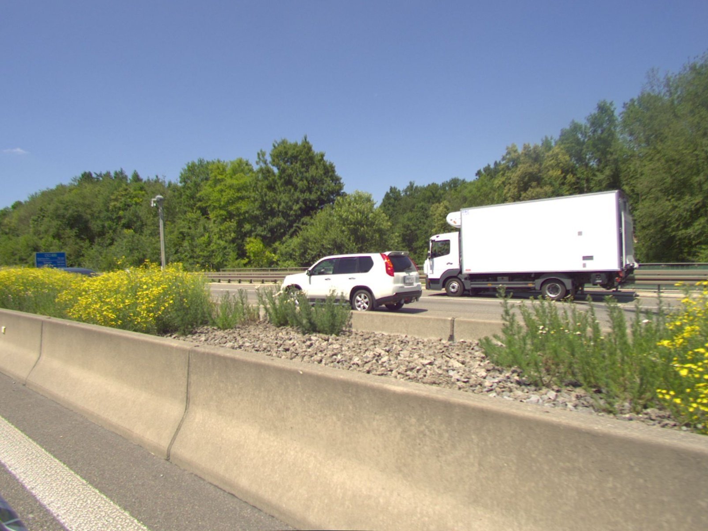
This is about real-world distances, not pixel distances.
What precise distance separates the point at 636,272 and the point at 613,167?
44.0 m

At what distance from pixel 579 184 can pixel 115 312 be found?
7272cm

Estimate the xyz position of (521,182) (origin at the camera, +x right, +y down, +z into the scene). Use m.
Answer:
(20.55, -9.93, 55.88)

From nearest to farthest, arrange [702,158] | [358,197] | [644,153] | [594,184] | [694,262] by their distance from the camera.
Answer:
1. [694,262]
2. [358,197]
3. [702,158]
4. [644,153]
5. [594,184]

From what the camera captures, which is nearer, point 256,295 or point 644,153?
point 256,295

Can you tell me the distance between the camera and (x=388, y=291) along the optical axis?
1154 centimetres

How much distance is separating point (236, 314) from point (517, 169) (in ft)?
184

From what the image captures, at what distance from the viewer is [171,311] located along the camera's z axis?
17.8 feet

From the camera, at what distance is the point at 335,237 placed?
95.1ft

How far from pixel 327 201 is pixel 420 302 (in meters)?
26.9

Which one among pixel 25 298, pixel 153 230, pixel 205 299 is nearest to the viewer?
pixel 205 299

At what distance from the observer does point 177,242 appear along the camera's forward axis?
61231 millimetres

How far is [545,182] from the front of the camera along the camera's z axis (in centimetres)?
5628

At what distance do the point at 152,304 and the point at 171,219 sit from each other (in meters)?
67.4

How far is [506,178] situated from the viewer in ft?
203

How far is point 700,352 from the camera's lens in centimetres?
253

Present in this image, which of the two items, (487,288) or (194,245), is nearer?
(487,288)

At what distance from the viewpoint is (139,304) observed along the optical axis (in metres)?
5.32

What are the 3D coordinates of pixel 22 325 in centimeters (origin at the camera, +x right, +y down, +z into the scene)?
(-463, 82, 589)

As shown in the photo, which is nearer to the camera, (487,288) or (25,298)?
(25,298)

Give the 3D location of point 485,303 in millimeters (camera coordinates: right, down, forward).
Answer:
(3224, 919, 11155)

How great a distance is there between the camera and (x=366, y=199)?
32.2m

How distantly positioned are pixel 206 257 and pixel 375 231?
24702mm
